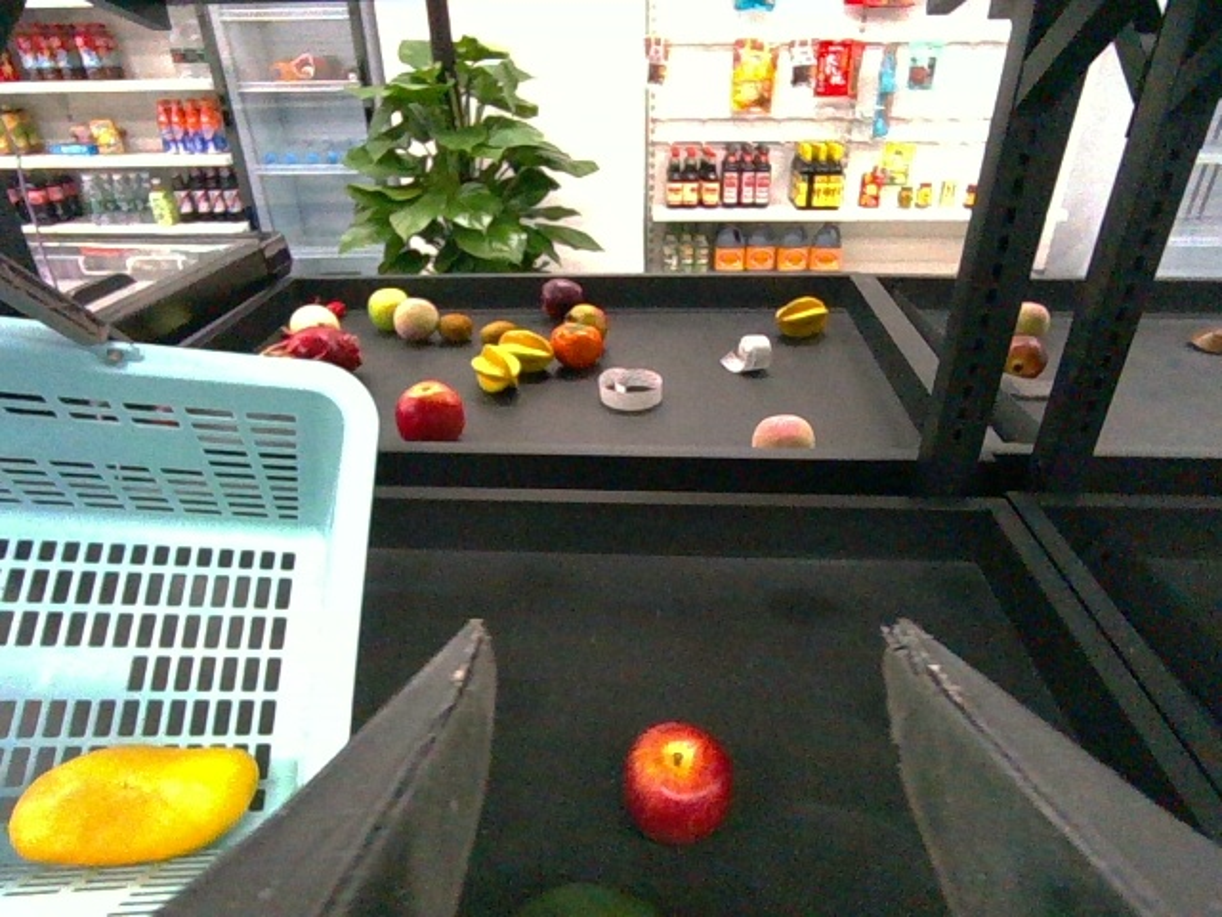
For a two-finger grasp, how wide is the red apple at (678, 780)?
Around 76mm, I'd say.
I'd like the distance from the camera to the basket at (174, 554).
The camera is 502mm from the basket at (174, 554).
